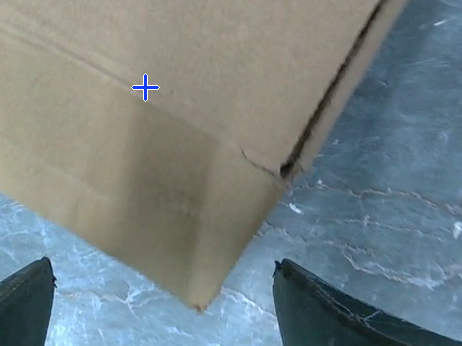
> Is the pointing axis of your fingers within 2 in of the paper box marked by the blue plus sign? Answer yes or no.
No
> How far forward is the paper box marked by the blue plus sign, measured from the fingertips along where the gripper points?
Still 0.6 in.
